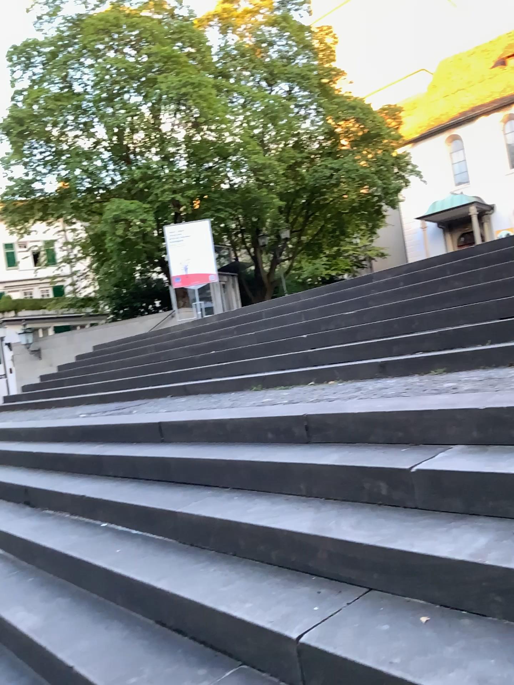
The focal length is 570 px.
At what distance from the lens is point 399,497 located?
2.02m

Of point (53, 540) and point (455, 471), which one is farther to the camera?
point (53, 540)

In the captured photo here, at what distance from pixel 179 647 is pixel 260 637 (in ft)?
1.22

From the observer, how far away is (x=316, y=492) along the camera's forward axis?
230 cm

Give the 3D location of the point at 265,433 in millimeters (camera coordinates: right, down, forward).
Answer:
(48, 511, 2957)

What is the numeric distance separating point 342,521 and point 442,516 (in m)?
0.32

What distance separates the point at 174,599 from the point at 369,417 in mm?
1104

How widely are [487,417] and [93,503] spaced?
7.33ft

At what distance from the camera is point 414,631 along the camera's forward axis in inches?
57.1

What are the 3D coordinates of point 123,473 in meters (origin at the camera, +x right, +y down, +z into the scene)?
(-0.81, 0.85, 3.48)

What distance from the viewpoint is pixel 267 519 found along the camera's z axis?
7.00ft

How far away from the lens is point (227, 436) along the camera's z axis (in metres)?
3.17

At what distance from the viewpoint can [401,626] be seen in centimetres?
149

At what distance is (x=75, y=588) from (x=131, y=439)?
141 centimetres

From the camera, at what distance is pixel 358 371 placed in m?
4.45

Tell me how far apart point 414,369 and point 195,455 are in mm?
1651

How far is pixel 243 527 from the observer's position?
2.18 metres

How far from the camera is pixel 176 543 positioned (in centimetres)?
249

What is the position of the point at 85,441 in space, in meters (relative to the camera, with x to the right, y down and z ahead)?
(-1.27, 0.80, 4.27)
